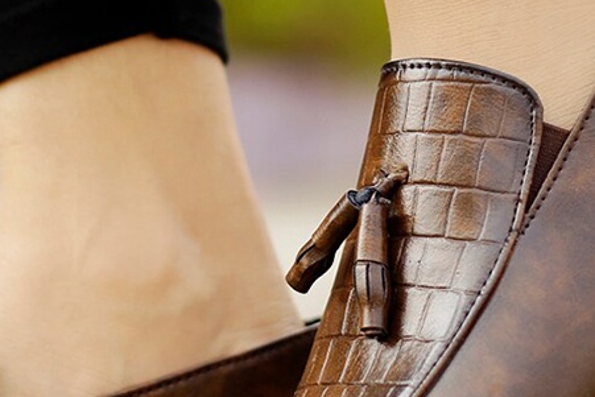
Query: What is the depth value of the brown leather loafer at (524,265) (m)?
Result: 0.683 m.
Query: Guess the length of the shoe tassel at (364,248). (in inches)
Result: 1.7 in.
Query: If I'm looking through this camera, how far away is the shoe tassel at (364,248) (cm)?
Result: 69.4 cm.
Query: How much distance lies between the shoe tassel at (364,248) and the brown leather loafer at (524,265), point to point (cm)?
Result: 4.4 cm.
